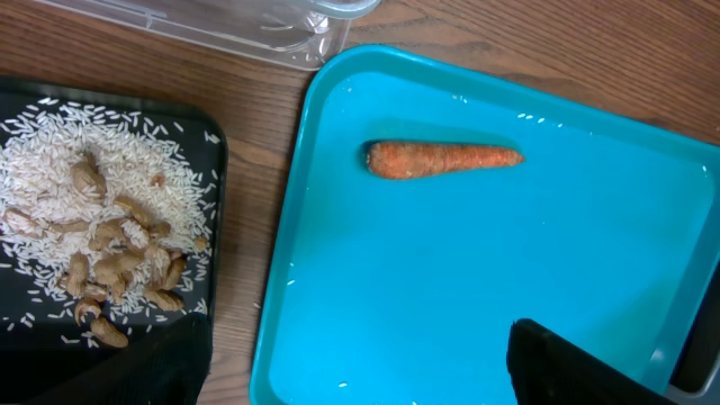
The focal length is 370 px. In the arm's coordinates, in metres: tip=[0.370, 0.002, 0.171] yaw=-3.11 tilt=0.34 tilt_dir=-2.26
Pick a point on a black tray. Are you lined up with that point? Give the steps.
Black tray: at (48, 361)
Where the gripper would land: (304, 200)
Error right in the picture ~ -0.177 m
Error up in the picture ~ -0.107 m
Picture right, in the arm's axes = (cos(yaw), sin(yaw)) = (cos(-3.11), sin(-3.11)) = (-1.000, -0.032)
Picture up, in the arm's axes = (-sin(yaw), cos(yaw)) = (0.032, -1.000)
Move = error right * picture right + error up * picture up = -0.177 * (-1.000, -0.032) + (-0.107) * (0.032, -1.000) = (0.174, 0.113) m
New position = tip + move = (0.370, 0.002) + (0.174, 0.113) = (0.544, 0.115) m
Distance to move = sqrt(0.174**2 + 0.113**2) = 0.207 m
Lined up (within 0.02 m)? 0.207 >= 0.02, so no
